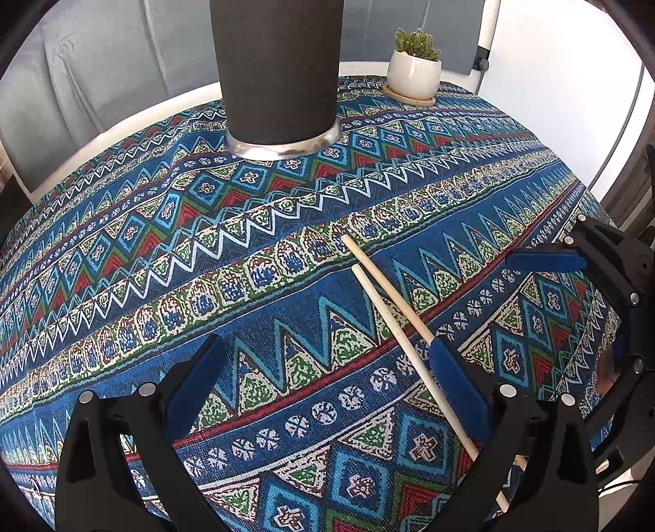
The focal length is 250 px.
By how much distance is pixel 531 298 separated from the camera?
0.439 feet

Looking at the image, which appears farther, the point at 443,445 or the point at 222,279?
the point at 222,279

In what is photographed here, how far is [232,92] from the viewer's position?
157mm

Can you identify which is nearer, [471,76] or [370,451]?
[370,451]

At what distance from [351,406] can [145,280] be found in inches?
5.53

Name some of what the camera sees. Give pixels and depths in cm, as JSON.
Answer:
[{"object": "holder", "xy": [278, 74], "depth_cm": 14.1}, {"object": "bench", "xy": [123, 262], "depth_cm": 13.7}]

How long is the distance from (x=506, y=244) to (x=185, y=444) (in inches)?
9.56

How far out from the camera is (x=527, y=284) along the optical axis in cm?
14.0

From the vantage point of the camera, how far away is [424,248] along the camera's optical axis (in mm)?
152

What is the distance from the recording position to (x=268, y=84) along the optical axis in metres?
0.146

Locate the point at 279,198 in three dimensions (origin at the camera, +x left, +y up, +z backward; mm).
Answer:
(33, 47, -168)

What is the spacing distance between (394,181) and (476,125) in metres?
0.238

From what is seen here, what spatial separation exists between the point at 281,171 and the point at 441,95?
14.51 inches

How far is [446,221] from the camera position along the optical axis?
0.166 metres

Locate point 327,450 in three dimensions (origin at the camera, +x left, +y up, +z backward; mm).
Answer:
(-1, -81, -91)

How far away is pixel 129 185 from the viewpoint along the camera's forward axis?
18.3 centimetres

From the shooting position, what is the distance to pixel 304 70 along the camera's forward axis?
0.144m

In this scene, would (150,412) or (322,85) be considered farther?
(322,85)
